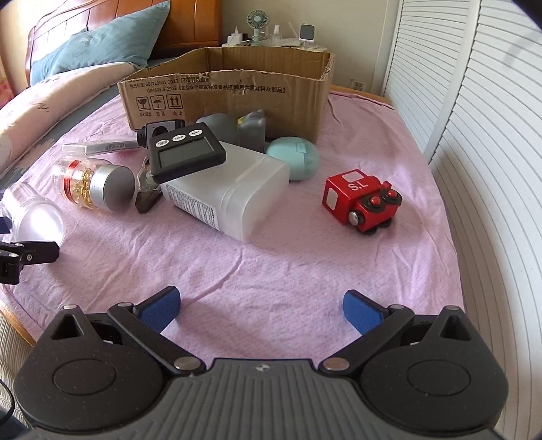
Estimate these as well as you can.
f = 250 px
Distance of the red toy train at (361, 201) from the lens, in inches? Estimated at 6.9 inches.
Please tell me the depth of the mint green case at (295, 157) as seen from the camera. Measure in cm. 21.7 centimeters, roughly.
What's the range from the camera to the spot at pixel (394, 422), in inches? Roughly 1.3 inches from the viewpoint.
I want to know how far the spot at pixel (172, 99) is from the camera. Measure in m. 0.250 meters from the camera.
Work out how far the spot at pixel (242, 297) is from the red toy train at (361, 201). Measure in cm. Straight line: 10.9 centimeters.
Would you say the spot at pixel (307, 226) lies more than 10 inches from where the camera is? No
